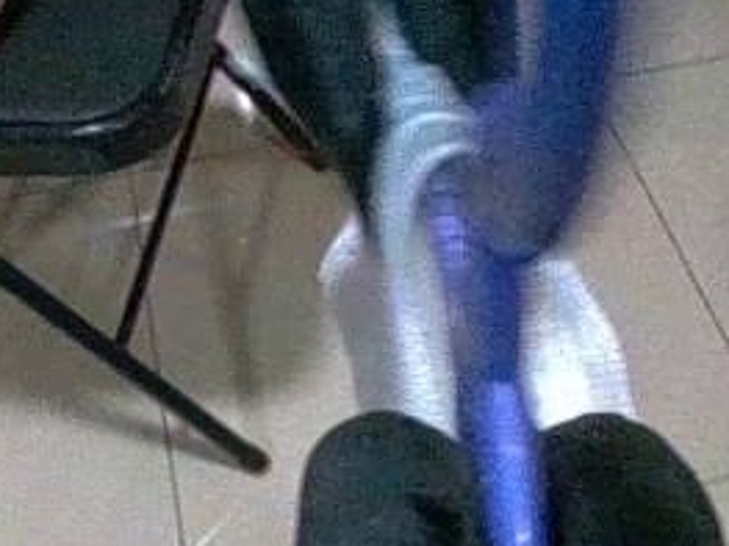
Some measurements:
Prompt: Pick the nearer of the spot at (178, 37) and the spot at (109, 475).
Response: spot at (178, 37)

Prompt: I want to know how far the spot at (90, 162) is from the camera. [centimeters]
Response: 80.4

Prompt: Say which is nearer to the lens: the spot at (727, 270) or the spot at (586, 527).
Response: spot at (586, 527)

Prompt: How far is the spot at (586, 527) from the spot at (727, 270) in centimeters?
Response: 108.0

